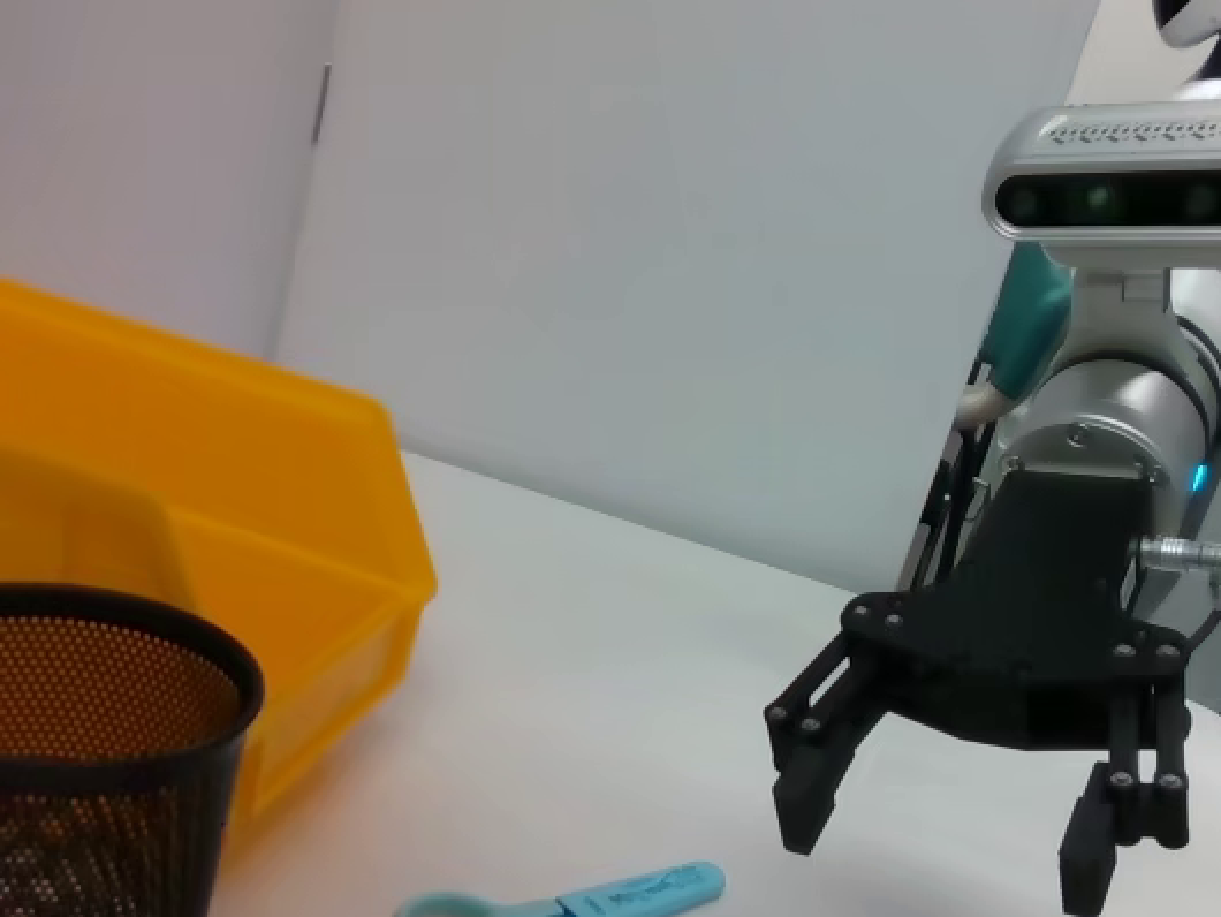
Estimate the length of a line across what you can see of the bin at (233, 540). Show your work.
True size ≈ 19.4 cm
Edge pixels: (39, 291), (360, 718)
Apparent size = sqrt((360 - 39)^2 + (718 - 291)^2) = 534 px
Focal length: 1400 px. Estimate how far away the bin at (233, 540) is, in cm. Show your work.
Depth = focal length * true size / apparent size = 1400 * 19.4 / 534 = 50.9 cm
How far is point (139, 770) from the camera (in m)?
0.279
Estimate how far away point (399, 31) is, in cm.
79.4
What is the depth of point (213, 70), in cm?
68.4
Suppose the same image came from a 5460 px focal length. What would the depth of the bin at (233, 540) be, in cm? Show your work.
Depth = focal length * true size / apparent size = 5460 * 19.4 / 534 = 198.4 cm
